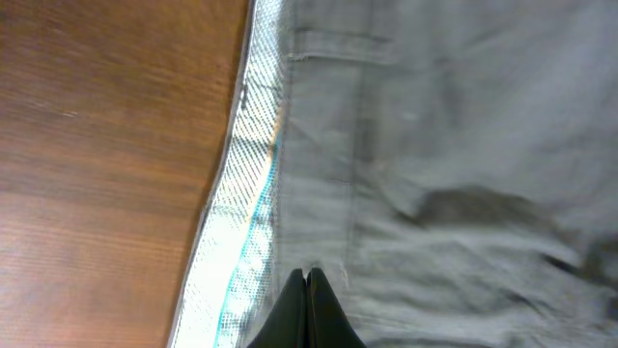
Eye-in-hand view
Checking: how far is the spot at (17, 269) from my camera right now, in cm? 13
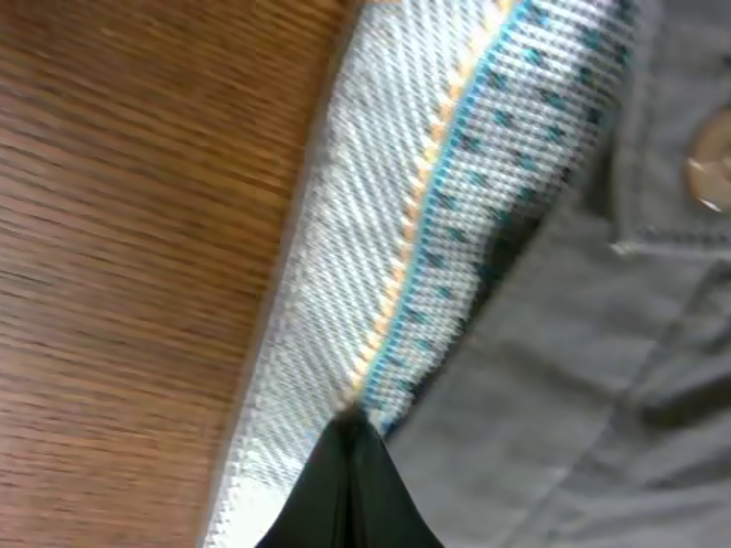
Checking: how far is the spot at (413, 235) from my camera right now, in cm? 9
